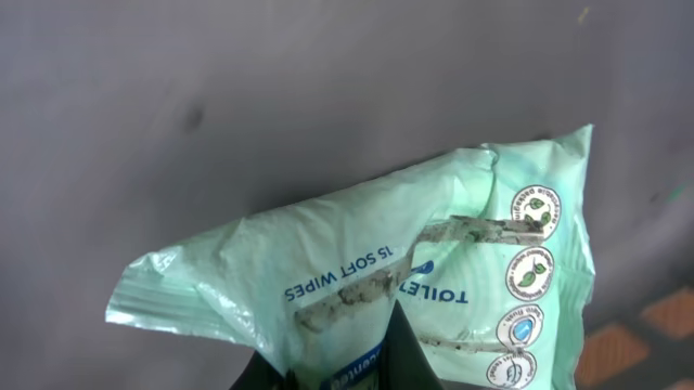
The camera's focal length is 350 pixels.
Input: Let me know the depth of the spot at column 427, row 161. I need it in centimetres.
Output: 9.9 centimetres
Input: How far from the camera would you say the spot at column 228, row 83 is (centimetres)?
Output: 8.4 centimetres
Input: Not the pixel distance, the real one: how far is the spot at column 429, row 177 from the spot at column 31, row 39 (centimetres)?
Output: 9.4 centimetres
